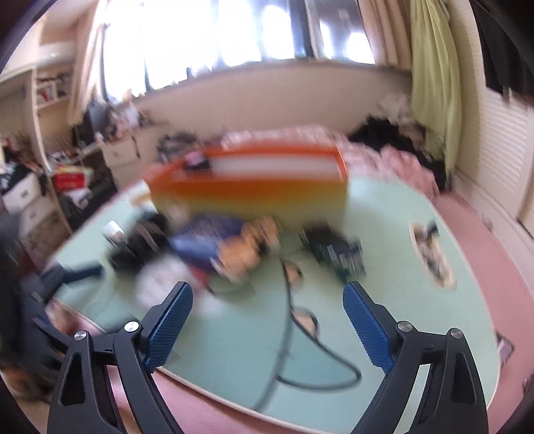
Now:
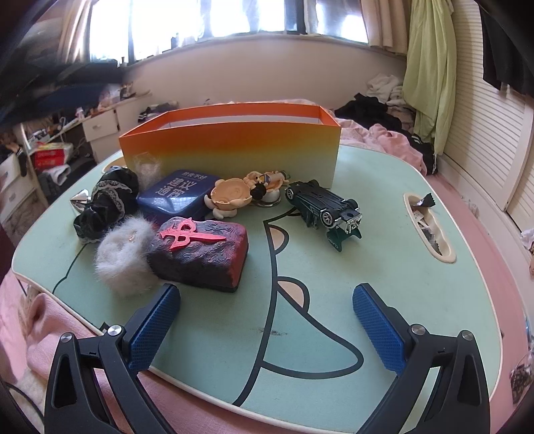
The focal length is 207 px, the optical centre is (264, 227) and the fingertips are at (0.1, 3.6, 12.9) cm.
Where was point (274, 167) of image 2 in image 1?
[289, 209]
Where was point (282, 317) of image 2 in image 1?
[295, 342]
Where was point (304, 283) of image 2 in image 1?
[314, 314]
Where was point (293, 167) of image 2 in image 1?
[306, 209]
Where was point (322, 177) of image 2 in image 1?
[333, 217]
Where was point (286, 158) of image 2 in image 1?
[300, 201]
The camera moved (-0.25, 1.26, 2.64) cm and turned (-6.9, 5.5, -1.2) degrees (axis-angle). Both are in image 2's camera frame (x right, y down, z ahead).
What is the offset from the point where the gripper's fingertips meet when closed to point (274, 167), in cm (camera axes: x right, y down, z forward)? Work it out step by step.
Same point in image 1: (289, 209)
Lens distortion: too large to triangulate
Estimated depth: about 21.3 cm
Right of the camera: about 1.0 cm
Down from the camera: about -6.4 cm
Offset = (right, down, depth) - fingertips = (1.0, -6.4, 21.3) - (0.1, 3.6, 12.9) = (0.9, -10.0, 8.4) cm
If I closed now, would that point be between the fingertips? no
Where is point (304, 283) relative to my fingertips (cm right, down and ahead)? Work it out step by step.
Same point in image 1: (314, 314)
Lens distortion: too large to triangulate
Estimated depth: about 13.1 cm
Right of the camera: about 2.6 cm
Down from the camera: about 3.7 cm
Offset = (right, down, depth) - fingertips = (2.6, 3.7, 13.1) - (0.1, 3.6, 12.9) = (2.5, 0.1, 0.2) cm
If I closed now, would that point be between the fingertips? maybe
